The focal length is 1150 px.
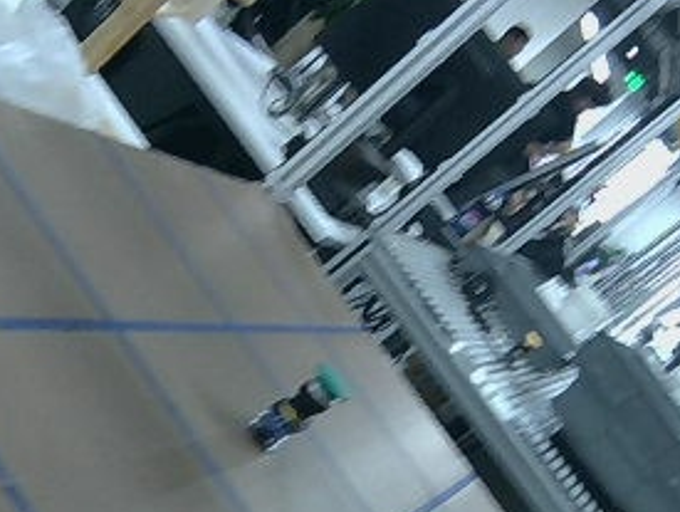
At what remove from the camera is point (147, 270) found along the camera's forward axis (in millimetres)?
1008

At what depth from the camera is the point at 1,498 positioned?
1.899 feet

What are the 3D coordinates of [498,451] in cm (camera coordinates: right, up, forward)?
(26.0, -32.0, 186.0)

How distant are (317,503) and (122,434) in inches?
10.08

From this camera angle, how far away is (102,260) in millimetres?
938

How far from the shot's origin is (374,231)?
2.053 metres

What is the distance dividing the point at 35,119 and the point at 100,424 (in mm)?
405

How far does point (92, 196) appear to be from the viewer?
1.025 m

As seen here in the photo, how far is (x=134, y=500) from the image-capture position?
692 mm

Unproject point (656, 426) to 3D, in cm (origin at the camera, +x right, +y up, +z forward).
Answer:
(55.0, -29.6, 197.4)

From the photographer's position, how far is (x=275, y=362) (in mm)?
1116

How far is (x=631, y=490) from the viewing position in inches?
76.82

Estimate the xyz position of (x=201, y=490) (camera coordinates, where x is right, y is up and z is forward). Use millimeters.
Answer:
(-96, -162, 782)

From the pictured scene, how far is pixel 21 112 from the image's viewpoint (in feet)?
3.364
